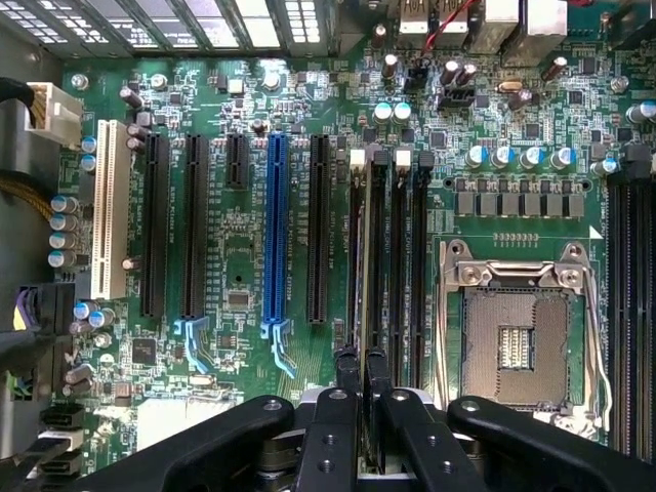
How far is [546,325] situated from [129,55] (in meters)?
0.247

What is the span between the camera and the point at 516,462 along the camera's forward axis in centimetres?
9.0

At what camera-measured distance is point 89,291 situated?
0.199 m

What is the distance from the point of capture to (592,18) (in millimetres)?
188

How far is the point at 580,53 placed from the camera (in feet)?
0.643

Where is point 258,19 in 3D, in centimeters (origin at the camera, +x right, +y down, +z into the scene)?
(-3.0, -10.1, 17.5)

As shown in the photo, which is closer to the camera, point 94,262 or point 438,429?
point 438,429

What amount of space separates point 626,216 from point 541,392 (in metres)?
0.092

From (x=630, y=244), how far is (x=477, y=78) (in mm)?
108

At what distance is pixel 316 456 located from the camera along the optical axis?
0.079m

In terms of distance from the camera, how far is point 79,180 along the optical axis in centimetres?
20.0

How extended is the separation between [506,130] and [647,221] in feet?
0.257

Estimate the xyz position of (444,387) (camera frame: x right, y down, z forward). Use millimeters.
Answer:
(56, 66, 192)

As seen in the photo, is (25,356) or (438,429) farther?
(25,356)

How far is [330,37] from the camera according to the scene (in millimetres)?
186

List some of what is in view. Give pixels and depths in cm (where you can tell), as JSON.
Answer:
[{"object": "ram", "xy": [368, 257]}, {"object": "motherboard", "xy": [513, 155], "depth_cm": 18.9}]

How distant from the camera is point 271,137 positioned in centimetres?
19.1
